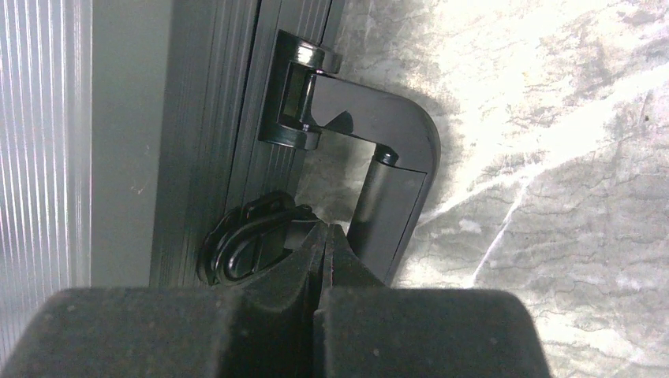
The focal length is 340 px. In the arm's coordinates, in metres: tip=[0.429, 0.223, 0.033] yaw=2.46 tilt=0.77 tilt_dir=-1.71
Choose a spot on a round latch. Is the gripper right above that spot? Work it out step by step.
Round latch: pixel (244, 248)
Going straight down, the gripper lands at: (350, 215)
Gap right in the image: about -0.014 m
Gap up in the image: about 0.003 m
Image right, in the arm's axes = (cos(yaw), sin(yaw)) = (cos(2.46), sin(2.46)) = (-0.777, 0.630)
Image up, in the arm's axes = (-sin(yaw), cos(yaw)) = (-0.630, -0.777)
Move = gap right * image right + gap up * image up = -0.014 * (-0.777, 0.630) + 0.003 * (-0.630, -0.777) = (0.009, -0.011) m
Goal = tip + move = (0.429, 0.223) + (0.009, -0.011) = (0.438, 0.212) m
Distance to move = sqrt(0.009^2 + (-0.011)^2) = 0.014 m
Lined up (within 0.02 m)? 0.014 < 0.02, so yes
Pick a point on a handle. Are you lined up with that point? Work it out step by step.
Handle: pixel (379, 142)
Going straight down, the gripper lands at: (350, 215)
Gap right in the image: about 0.025 m
Gap up in the image: about 0.040 m
Image right, in the arm's axes = (cos(yaw), sin(yaw)) = (cos(2.46), sin(2.46)) = (-0.777, 0.630)
Image up, in the arm's axes = (-sin(yaw), cos(yaw)) = (-0.630, -0.777)
Move = gap right * image right + gap up * image up = 0.025 * (-0.777, 0.630) + 0.040 * (-0.630, -0.777) = (-0.045, -0.015) m
Goal = tip + move = (0.429, 0.223) + (-0.045, -0.015) = (0.384, 0.208) m
Distance to move = sqrt((-0.045)^2 + (-0.015)^2) = 0.047 m
Lined up (within 0.02 m)? 0.047 >= 0.02, so no
